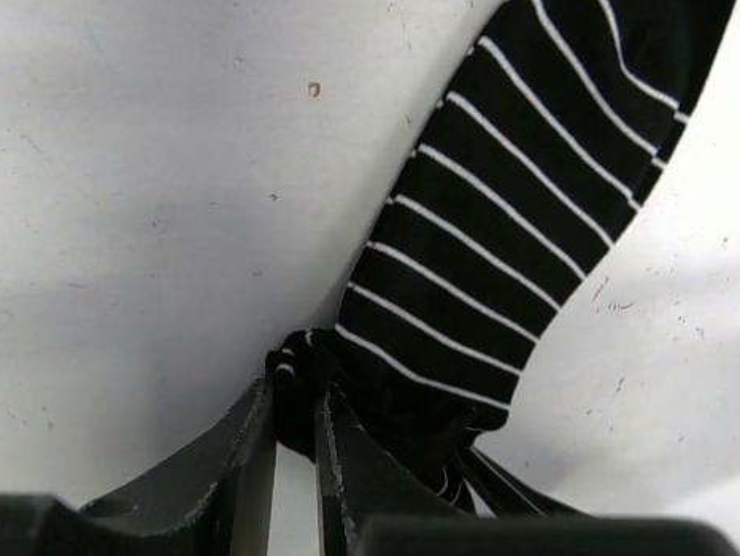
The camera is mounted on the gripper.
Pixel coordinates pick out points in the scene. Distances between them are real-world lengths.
The vector from pixel [685, 189] to pixel [464, 129] has a length of 9.8cm.
In camera coordinates, pixel [64, 335] has a depth of 11.7cm.
The distance between the lens and pixel [172, 132] is 11.3cm.
From the lens, pixel [129, 181] is about 11.2cm away.
